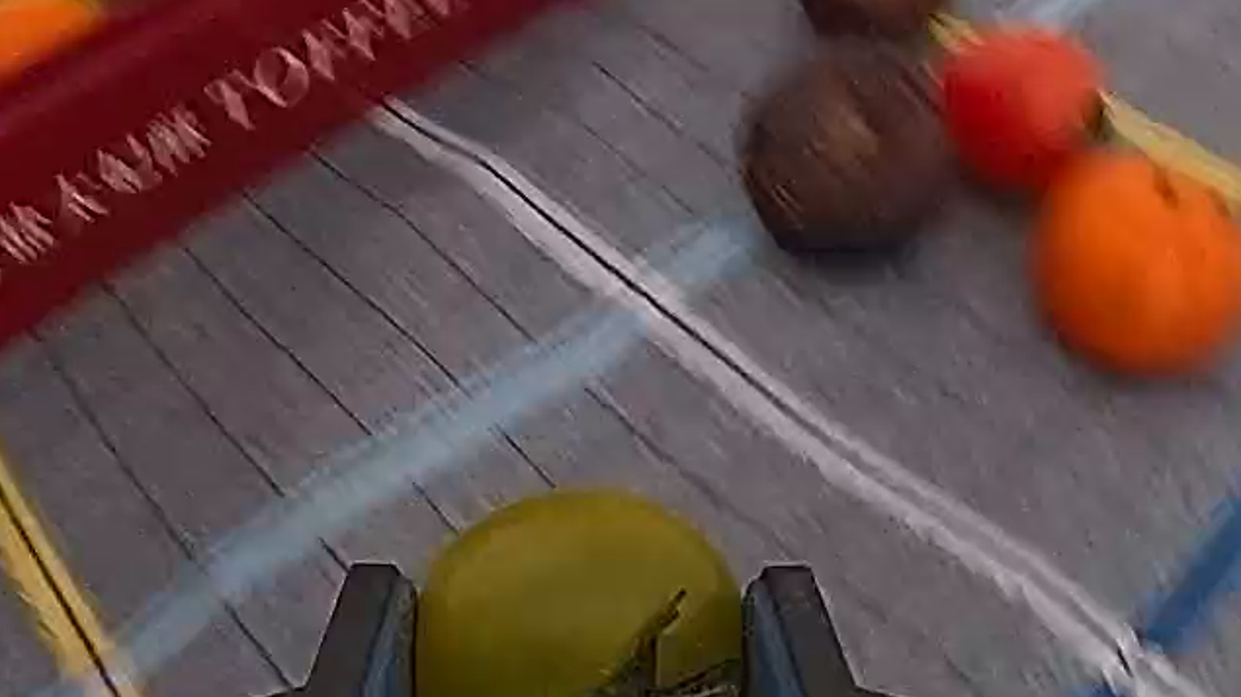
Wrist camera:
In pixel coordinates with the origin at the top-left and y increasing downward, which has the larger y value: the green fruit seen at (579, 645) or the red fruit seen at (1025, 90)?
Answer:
The green fruit.
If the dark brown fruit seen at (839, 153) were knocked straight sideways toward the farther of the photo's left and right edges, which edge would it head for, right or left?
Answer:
Left.
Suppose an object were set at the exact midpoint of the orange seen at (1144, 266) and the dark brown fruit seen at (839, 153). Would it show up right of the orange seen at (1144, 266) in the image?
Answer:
No.
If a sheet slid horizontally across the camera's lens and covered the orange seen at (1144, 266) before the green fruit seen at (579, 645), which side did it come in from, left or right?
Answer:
Right.
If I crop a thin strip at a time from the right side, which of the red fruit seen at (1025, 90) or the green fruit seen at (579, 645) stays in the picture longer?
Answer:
The green fruit.
